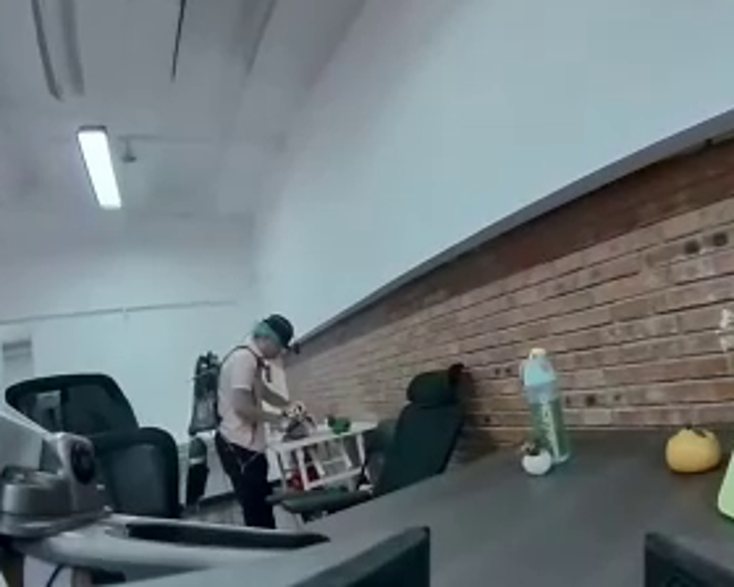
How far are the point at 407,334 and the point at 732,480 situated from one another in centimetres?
168.1

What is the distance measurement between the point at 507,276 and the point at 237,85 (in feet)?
8.59

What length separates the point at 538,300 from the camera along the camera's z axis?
1172 mm

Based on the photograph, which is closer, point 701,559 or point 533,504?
point 701,559

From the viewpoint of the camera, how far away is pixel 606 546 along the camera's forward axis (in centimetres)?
37.1

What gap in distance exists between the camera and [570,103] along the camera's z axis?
890mm

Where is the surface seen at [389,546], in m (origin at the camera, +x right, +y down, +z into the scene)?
(0.001, 0.059, 0.085)

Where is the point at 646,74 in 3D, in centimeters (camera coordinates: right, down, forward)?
(56.5, -52.4, 68.5)

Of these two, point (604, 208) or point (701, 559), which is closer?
point (701, 559)

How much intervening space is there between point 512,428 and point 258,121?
312.2 cm

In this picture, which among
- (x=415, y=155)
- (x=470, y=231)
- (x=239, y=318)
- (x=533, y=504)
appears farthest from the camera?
(x=239, y=318)

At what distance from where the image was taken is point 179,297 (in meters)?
4.59

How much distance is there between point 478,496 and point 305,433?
1.81 m

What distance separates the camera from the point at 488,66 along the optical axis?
3.893 feet

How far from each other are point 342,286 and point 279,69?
1.63 metres

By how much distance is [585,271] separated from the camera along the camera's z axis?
3.265 feet

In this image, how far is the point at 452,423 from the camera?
4.331 feet

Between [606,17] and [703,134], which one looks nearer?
[703,134]

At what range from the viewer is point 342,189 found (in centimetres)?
232.9

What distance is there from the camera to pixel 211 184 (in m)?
4.32

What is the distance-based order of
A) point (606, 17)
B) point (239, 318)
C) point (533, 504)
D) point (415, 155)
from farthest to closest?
point (239, 318) > point (415, 155) > point (606, 17) > point (533, 504)

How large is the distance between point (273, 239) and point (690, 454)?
12.725ft

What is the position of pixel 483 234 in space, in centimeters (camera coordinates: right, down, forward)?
(36.6, -19.9, 126.0)
